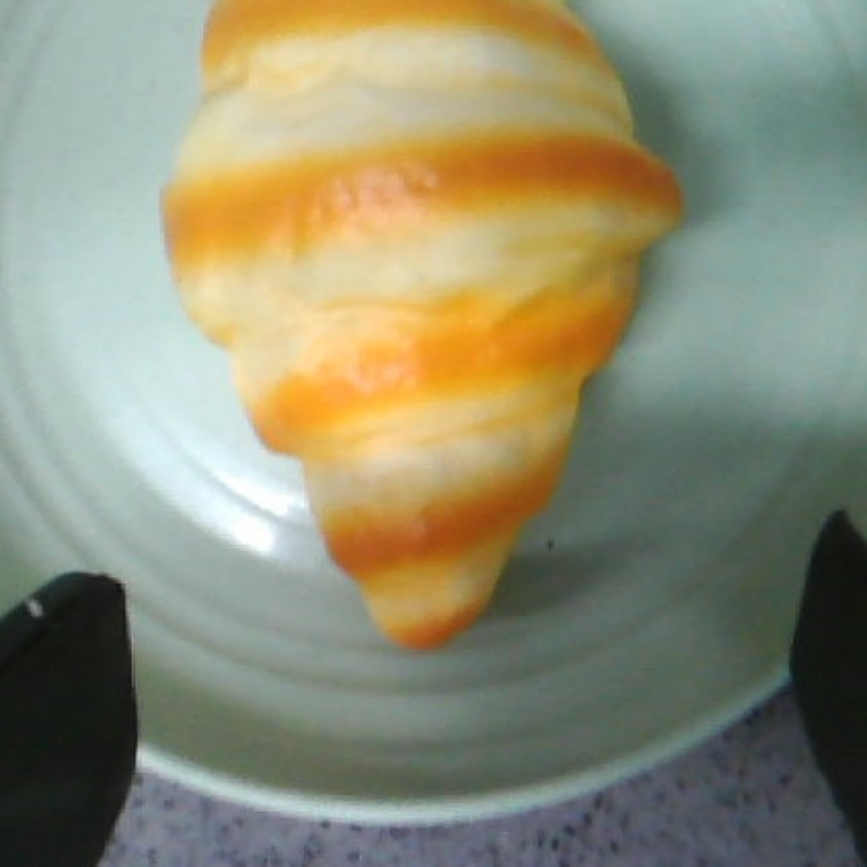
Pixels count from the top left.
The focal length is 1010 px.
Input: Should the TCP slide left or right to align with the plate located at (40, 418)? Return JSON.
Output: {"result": "left"}
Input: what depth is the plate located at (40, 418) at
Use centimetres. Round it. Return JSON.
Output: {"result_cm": 19}
